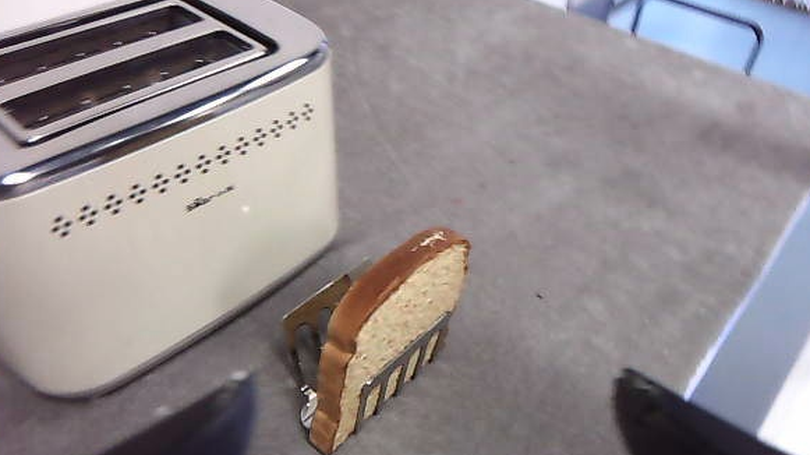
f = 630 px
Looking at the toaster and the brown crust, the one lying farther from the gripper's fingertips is the toaster.
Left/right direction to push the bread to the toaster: left.
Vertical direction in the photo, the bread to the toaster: up.
